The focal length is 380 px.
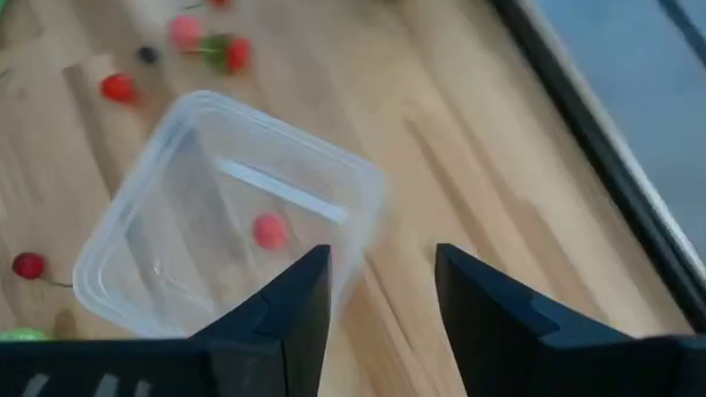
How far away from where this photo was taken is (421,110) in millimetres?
370

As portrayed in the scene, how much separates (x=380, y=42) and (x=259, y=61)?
12.2 centimetres

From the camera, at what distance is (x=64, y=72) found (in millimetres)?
351

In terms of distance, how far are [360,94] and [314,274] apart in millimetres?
309

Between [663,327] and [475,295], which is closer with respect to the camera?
[475,295]

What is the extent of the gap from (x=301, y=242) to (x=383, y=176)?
3.78 inches

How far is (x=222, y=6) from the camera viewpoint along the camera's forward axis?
1.242 ft

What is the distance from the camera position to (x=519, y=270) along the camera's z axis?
0.342 metres

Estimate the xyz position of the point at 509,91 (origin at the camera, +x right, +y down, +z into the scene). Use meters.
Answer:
(0.157, -0.108, 0.381)

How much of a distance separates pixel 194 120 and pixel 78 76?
0.120m

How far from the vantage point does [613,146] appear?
361mm

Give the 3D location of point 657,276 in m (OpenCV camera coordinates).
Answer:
(0.280, 0.072, 0.350)

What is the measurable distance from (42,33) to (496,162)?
45.3 cm

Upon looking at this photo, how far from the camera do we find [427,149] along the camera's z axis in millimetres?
361

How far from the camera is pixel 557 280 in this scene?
0.342 m

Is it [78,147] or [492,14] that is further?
[492,14]

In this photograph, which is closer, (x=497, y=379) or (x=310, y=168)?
(x=497, y=379)

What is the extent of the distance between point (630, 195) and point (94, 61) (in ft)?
1.704

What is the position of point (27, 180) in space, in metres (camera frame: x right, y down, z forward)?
(-0.287, -0.016, 0.328)

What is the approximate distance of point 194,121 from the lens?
0.349m

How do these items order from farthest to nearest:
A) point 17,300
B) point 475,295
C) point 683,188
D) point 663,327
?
point 683,188 → point 663,327 → point 17,300 → point 475,295

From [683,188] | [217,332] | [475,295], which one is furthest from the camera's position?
[683,188]

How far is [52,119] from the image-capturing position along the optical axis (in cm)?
34.1
